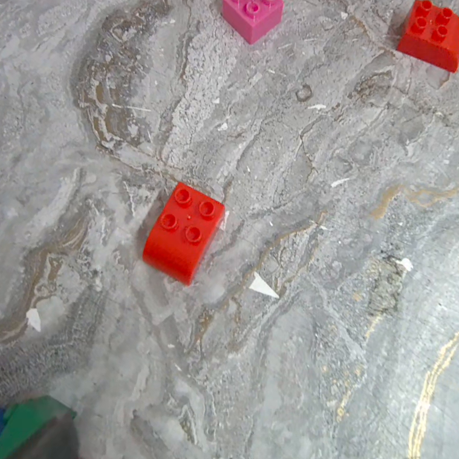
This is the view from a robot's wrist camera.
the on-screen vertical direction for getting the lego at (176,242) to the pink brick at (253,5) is up
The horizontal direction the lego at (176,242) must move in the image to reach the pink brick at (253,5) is right.
